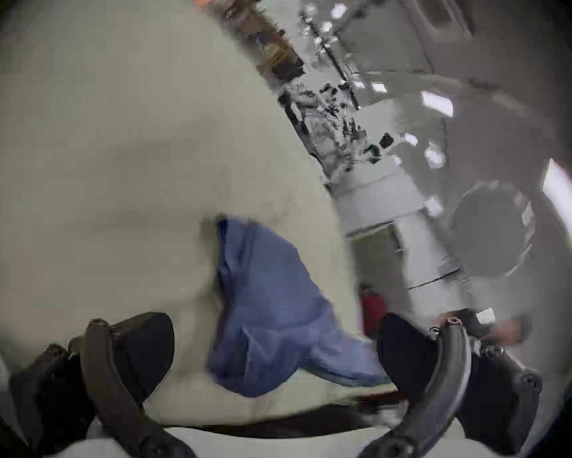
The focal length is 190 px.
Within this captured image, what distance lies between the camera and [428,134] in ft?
18.482

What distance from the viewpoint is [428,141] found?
228.75 inches

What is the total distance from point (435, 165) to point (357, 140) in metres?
6.857

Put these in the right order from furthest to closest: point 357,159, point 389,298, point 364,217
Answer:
point 364,217
point 357,159
point 389,298

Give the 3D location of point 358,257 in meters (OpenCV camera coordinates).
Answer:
(0.562, 0.220, 1.385)

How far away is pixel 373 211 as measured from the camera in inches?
120.89

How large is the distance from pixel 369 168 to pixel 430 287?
462.3cm

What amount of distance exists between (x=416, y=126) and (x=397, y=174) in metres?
3.410

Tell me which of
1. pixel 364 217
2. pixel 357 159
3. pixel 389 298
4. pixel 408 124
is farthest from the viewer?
pixel 408 124

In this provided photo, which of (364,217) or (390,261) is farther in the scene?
(364,217)

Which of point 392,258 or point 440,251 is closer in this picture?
point 392,258

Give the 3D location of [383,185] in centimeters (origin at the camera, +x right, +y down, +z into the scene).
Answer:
(191.0, -83.7, 331.8)

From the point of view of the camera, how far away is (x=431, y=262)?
215.54 inches

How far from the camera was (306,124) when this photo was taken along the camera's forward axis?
4.356 metres

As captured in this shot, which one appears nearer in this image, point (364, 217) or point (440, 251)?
point (364, 217)

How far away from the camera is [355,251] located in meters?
1.442

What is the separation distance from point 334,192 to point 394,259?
9.272ft

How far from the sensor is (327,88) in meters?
2.981

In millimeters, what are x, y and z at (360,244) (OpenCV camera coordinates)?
(607, 125, 1468)

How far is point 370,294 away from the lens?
1.087m

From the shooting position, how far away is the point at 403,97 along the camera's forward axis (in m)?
4.478

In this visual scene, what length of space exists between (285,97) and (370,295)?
3.590 meters

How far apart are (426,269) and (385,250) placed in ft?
19.869
